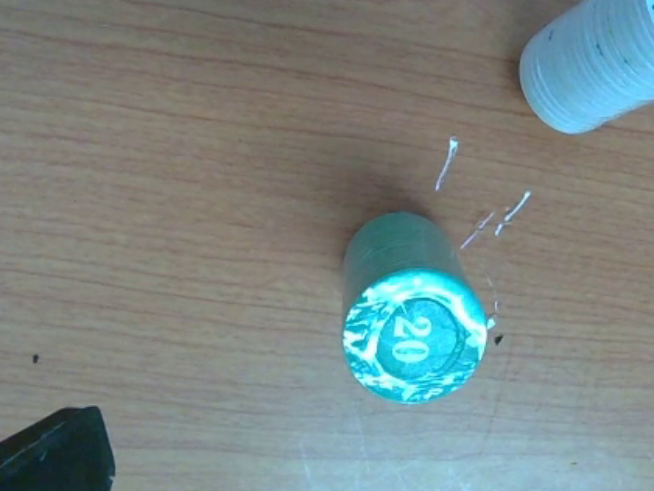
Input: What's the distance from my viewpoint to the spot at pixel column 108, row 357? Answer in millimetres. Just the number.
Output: 212
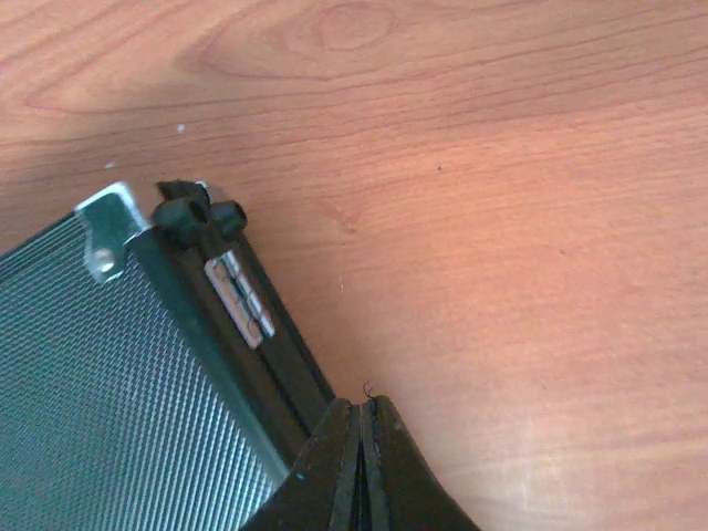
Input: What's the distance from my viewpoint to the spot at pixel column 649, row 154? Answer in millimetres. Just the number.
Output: 157
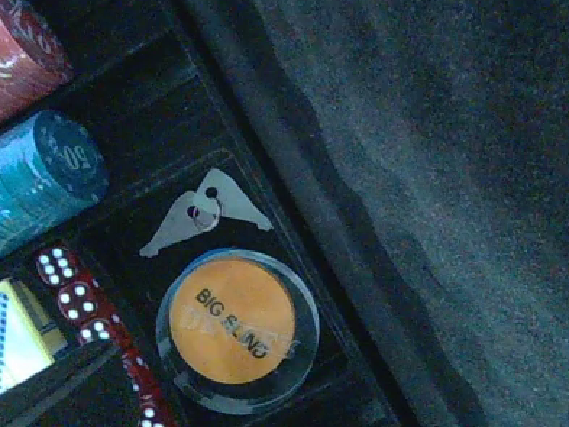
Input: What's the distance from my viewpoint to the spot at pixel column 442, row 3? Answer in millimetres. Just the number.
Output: 89
